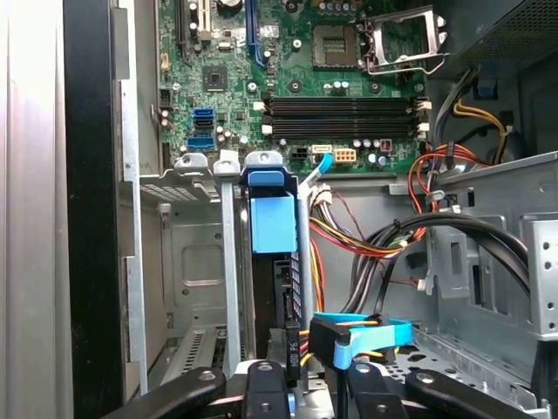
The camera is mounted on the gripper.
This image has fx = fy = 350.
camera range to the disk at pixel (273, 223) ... 16 cm
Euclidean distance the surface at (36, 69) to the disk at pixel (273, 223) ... 29 cm
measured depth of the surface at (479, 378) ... 22 cm
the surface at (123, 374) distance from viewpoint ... 14 cm
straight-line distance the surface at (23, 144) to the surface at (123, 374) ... 27 cm
